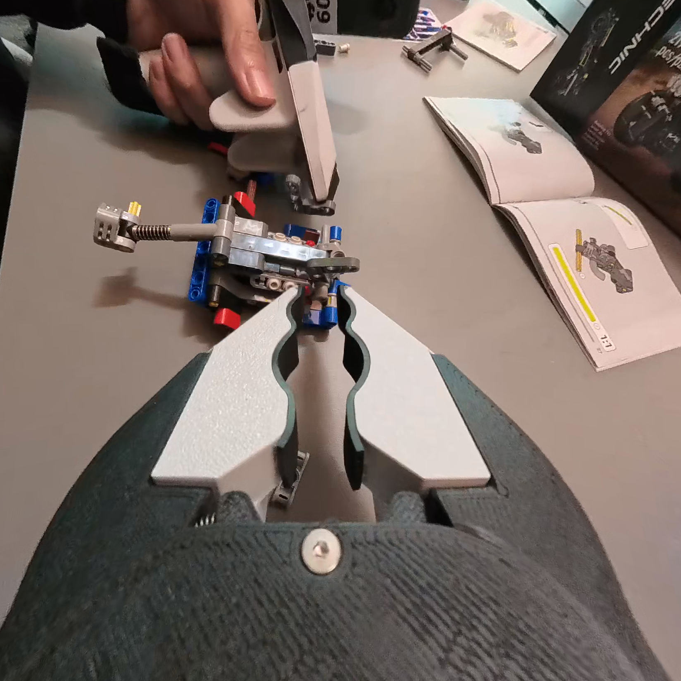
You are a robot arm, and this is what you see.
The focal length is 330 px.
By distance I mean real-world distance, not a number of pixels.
What's the straight distance from the spot at (655, 1) over to the spot at (541, 641)?
Answer: Somewhere around 0.401 meters.
How far from the spot at (487, 112) is the spot at (566, 382)?
Answer: I get 0.254 meters.
how far is the spot at (69, 377) from the spot at (35, 527) in real life
Answer: approx 0.057 meters
I need to know which of the spot at (35, 527) and the spot at (566, 382) is farther from the camera.
Answer: The spot at (566, 382) is further.
Please tell me the depth of the spot at (655, 1) as seen from the camera.
Answer: About 0.241 meters from the camera.
Depth of the spot at (487, 112) from the viewer?
Answer: Roughly 0.302 meters from the viewpoint.
What's the camera's distance to the spot at (541, 641)?
Answer: Around 0.046 meters.
From the camera, how far is the spot at (69, 377)?
Answer: Maybe 0.143 meters.
